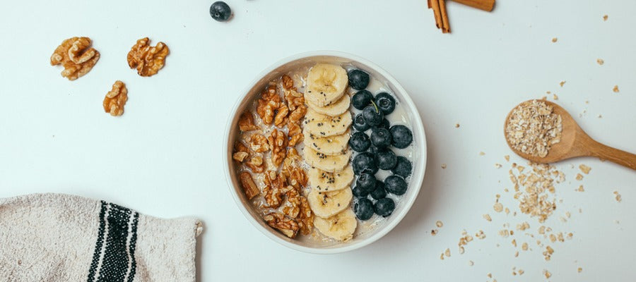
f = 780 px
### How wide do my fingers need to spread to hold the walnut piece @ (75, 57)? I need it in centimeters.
About 3.0 cm.

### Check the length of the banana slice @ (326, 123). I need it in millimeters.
It comes to about 33 mm.

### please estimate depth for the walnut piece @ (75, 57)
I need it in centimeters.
Its depth is about 58.4 cm.

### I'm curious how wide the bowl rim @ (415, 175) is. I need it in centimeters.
14.0 cm wide.

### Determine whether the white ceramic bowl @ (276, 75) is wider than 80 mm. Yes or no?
yes

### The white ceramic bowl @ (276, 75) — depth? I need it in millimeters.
I'd estimate 556 mm.

